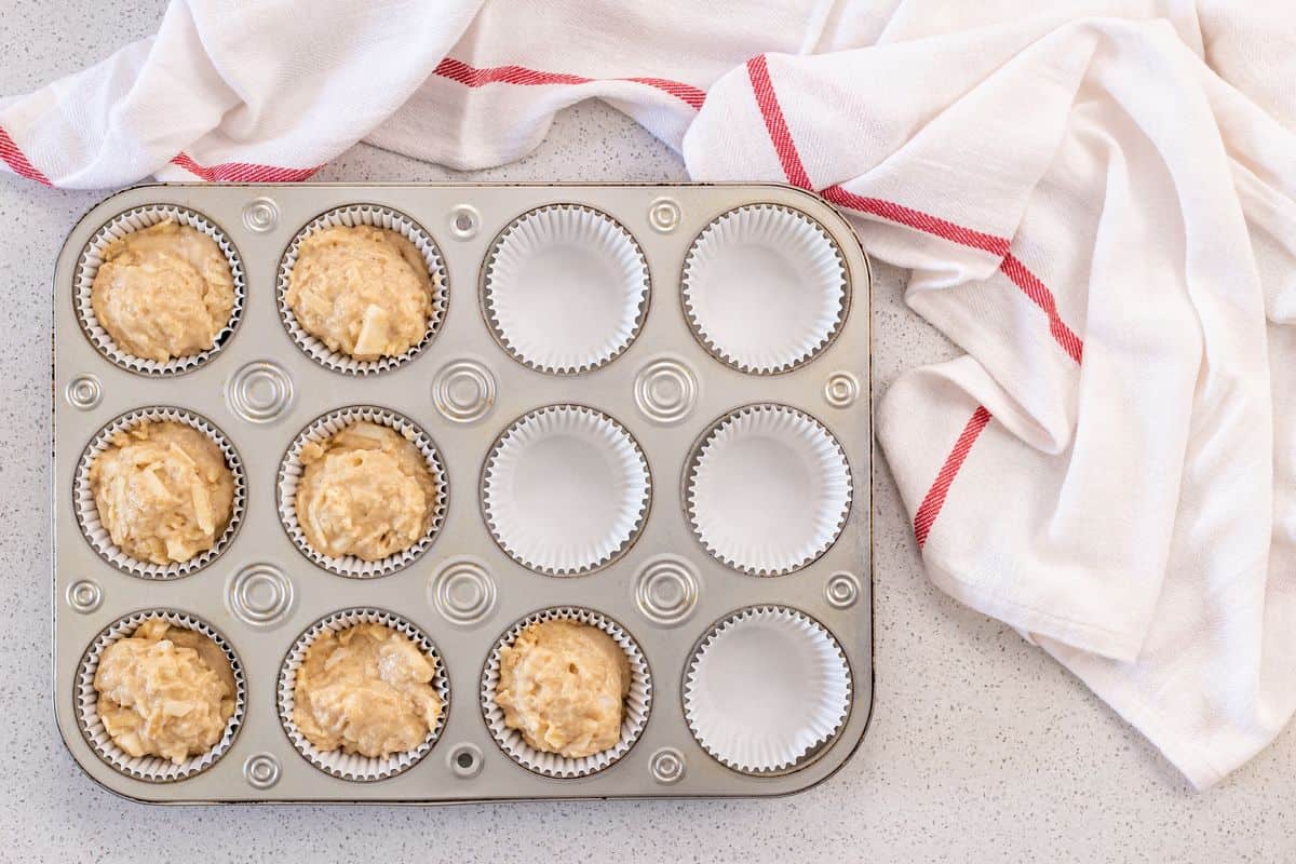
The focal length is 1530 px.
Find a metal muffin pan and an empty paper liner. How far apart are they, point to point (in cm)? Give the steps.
Metal muffin pan: at (467, 547), depth ≈ 65.1 cm
Empty paper liner: at (767, 489), depth ≈ 67.9 cm
Difference across the image ≈ 13.2 cm
Depth difference = 67.9 - 65.1 = 2.8 cm
Total distance = √(difference across the image² + depth difference²) = √(13.2² + 2.8²) = 13.5 cm
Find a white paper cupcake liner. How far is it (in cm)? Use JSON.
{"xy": [553, 759], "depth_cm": 65.0}
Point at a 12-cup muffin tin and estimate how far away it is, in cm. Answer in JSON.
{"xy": [551, 469], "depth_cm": 67.7}
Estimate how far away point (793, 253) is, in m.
0.675
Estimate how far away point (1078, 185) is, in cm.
68.7
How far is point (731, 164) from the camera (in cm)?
67.3
